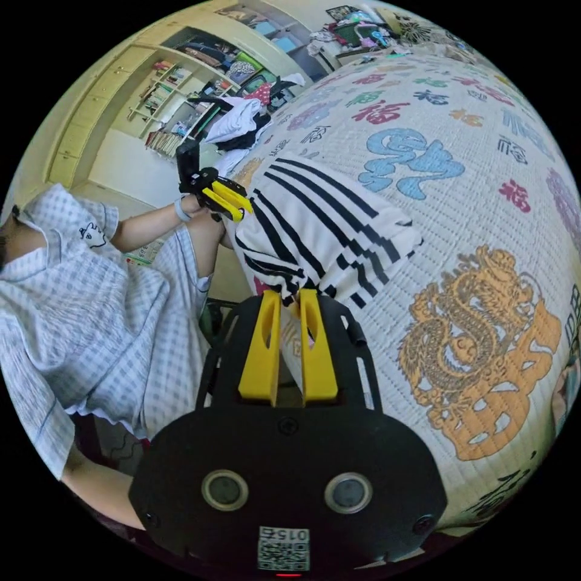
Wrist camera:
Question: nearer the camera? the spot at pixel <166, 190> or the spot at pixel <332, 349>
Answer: the spot at pixel <332, 349>

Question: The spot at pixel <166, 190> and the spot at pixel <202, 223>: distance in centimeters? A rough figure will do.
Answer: ~287 centimetres

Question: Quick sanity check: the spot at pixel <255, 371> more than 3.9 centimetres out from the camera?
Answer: yes

